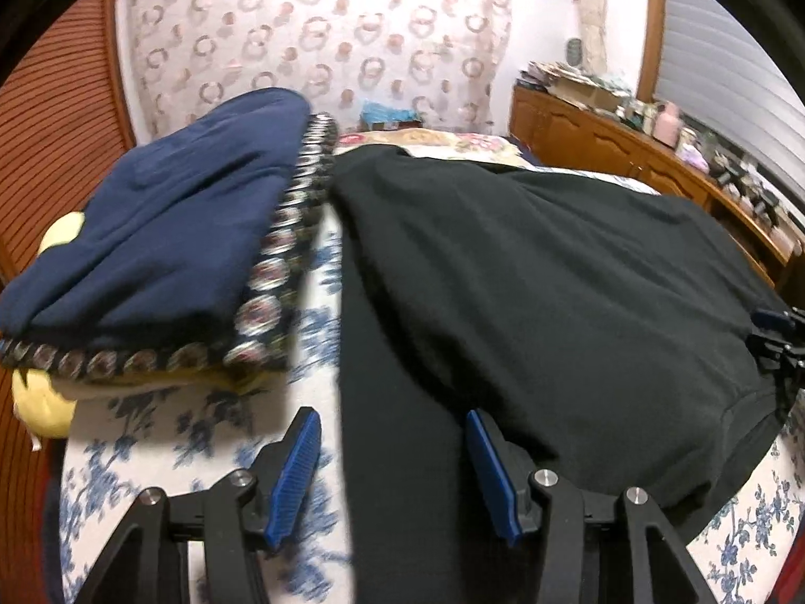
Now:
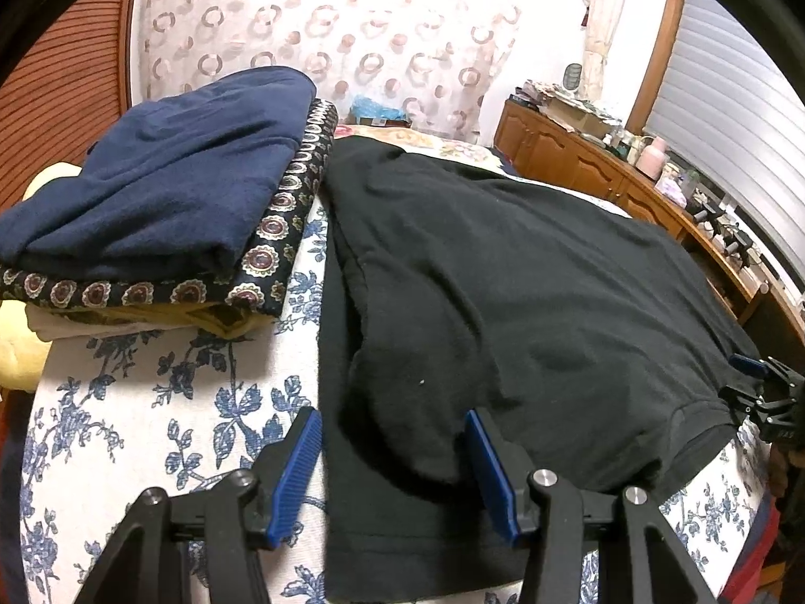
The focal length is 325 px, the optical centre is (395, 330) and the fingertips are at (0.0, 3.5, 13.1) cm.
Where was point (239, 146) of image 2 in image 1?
[229, 183]
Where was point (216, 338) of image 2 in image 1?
[229, 393]
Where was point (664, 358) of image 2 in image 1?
[711, 352]
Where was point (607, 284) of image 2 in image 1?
[642, 273]
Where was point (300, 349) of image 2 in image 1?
[319, 398]
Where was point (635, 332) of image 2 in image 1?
[678, 326]
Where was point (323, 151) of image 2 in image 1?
[324, 172]
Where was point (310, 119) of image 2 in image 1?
[305, 139]
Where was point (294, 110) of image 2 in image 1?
[286, 133]
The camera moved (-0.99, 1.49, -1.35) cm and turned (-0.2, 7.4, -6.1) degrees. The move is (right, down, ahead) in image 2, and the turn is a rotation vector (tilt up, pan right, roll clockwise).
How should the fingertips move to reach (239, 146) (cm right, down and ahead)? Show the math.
Match in image 1: (229, 183)
Lens distortion: too large to triangulate
Depth ≈ 13.7 cm
Right of the camera ≈ -8.3 cm
Down from the camera ≈ -9.8 cm
From the fingertips = (right, down, depth) − fingertips = (-8.3, -9.8, 13.7) − (0.0, 3.5, 13.1) = (-8.3, -13.3, 0.6) cm
Between the fingers? no
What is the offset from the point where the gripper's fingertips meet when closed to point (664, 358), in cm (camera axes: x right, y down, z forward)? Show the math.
Match in image 1: (711, 352)
Lens distortion: too large to triangulate
Depth ≈ 18.8 cm
Right of the camera ≈ 21.1 cm
Down from the camera ≈ 2.2 cm
From the fingertips = (right, down, depth) − fingertips = (21.1, 2.2, 18.8) − (0.0, 3.5, 13.1) = (21.1, -1.3, 5.7) cm
Between the fingers? no
